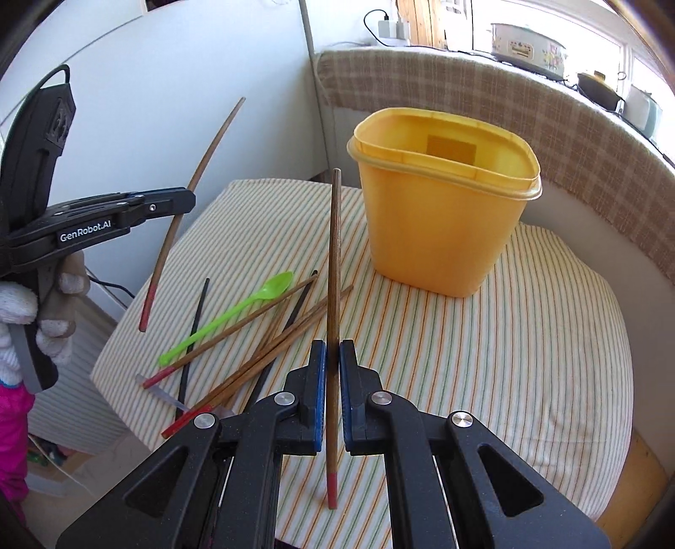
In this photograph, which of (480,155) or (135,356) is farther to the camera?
(135,356)

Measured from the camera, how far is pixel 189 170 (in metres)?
0.416

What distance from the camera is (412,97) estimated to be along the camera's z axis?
33.5 cm

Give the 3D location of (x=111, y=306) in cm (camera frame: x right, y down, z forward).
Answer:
(-49.0, 5.7, 41.9)

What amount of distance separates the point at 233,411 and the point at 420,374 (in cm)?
16.3

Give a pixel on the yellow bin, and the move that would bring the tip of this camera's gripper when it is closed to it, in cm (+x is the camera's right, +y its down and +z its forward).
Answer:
[443, 223], offset (7.9, -7.7, 4.2)

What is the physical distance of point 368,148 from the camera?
154 mm

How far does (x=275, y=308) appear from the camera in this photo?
25.4cm

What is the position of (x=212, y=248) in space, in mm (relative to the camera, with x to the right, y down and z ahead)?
(-162, -43, 324)

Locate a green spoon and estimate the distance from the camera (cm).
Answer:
(236, 312), 25.6 cm

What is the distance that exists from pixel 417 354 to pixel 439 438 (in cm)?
15.3

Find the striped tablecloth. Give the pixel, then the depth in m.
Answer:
(548, 338), 0.187 m

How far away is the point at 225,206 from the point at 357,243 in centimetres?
23.1

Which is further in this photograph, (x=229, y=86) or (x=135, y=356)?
(x=229, y=86)

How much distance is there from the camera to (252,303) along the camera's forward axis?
26.1 centimetres

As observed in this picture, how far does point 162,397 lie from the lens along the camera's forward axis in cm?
20.4

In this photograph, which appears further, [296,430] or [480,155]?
[480,155]

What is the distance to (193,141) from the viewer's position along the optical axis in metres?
0.385

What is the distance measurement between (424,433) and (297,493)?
15.9 cm

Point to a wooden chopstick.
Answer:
(199, 169)

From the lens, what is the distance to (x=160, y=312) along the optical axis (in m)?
0.270
